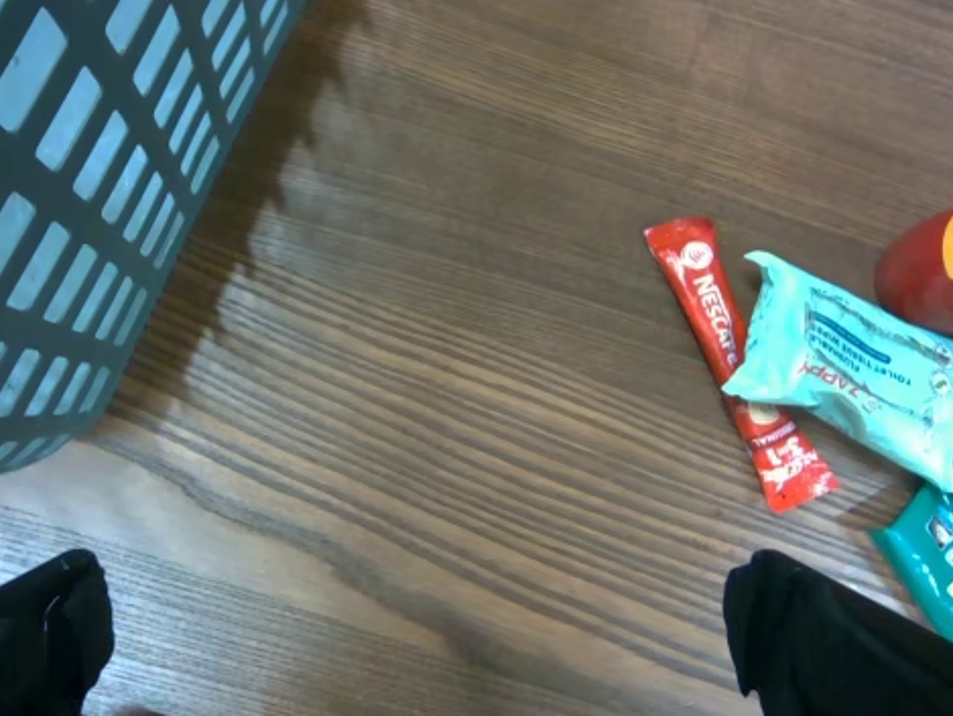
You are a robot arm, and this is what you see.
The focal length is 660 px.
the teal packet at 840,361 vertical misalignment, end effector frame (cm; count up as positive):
-6.5
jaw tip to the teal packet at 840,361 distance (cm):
28.3
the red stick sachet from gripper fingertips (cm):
28.5
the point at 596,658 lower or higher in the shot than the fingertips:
lower
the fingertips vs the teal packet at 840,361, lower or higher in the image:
lower
